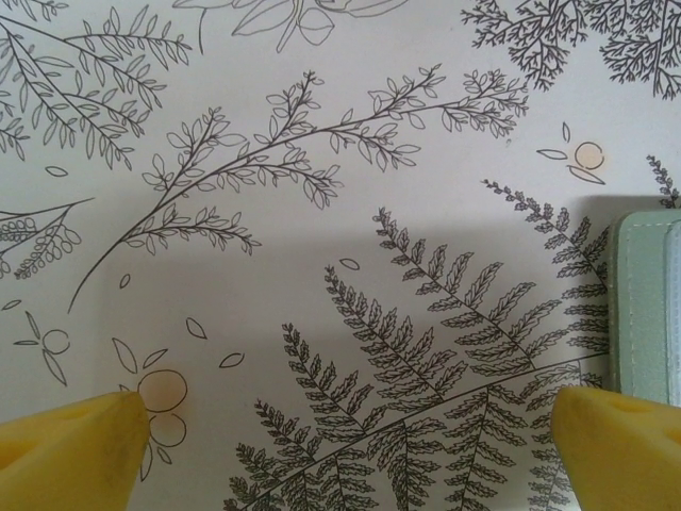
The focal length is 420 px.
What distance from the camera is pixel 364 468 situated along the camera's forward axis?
0.346 ft

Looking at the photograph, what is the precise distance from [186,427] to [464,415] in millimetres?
71

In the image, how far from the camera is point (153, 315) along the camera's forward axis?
106mm

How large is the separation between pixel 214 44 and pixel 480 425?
0.120 meters

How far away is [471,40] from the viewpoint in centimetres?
10.7

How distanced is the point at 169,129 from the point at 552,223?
0.102 m

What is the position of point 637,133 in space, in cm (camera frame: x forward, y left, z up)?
(10.7, -7.7, 3.2)

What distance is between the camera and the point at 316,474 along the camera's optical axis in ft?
0.346

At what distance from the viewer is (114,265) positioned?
0.107 meters

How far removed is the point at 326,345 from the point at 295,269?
2.1cm

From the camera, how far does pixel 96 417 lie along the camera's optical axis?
0.253 feet

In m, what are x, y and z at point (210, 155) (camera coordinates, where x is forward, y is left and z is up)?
(0.107, 0.035, 0.026)

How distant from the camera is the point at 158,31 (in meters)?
0.108

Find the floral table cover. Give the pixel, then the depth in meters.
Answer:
(319, 105), 0.107 meters

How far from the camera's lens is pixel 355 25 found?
0.108m
